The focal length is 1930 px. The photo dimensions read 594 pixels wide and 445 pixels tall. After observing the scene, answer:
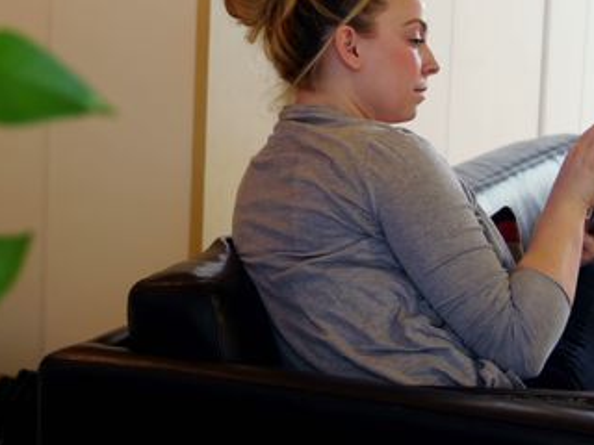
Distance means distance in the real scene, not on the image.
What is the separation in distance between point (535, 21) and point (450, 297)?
10.7ft

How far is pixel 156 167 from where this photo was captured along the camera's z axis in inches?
160

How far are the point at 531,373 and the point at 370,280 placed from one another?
24cm

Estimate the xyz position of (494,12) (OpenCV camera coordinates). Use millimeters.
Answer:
(526, -564, 5205)

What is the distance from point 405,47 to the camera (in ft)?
8.42

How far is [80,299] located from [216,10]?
2.40ft

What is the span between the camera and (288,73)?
260 centimetres

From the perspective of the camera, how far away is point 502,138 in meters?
5.42

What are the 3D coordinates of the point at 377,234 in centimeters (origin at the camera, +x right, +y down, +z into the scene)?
(10, 1, 243)

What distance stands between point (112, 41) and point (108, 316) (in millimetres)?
604

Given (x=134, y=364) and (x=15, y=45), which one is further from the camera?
(x=134, y=364)

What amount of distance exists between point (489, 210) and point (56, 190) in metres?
1.33

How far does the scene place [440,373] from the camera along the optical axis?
2.43 meters

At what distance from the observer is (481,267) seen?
2.41m

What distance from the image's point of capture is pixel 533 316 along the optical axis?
243 cm

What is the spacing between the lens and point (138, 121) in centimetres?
404

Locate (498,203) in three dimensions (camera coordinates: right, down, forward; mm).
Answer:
(334, -33, 3255)

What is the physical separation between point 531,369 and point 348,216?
0.98 feet

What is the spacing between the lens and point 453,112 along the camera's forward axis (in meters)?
4.97
